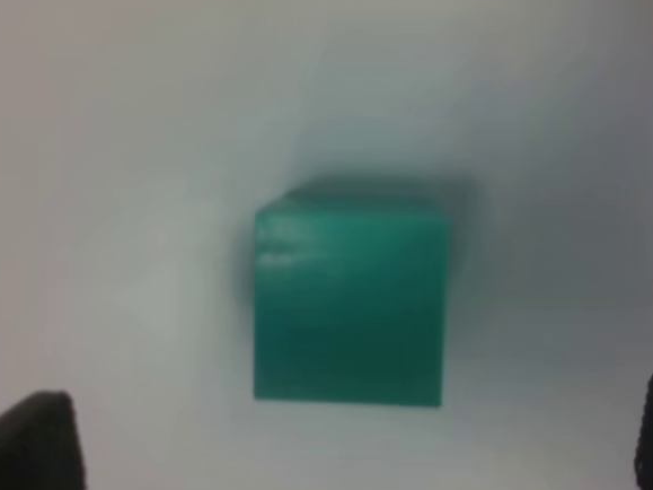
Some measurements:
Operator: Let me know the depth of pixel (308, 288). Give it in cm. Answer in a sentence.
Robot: Pixel (308, 288) sits about 13.5 centimetres away.
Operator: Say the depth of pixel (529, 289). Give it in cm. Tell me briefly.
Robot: Roughly 15.6 centimetres.
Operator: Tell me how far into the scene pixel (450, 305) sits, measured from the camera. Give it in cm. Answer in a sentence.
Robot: It's about 16.0 centimetres away.
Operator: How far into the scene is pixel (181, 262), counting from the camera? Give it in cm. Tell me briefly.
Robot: Close to 16.1 centimetres.
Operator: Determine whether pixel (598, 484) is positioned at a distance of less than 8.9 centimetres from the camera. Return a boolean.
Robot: False
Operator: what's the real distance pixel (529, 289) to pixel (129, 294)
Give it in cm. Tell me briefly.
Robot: roughly 9.4 centimetres
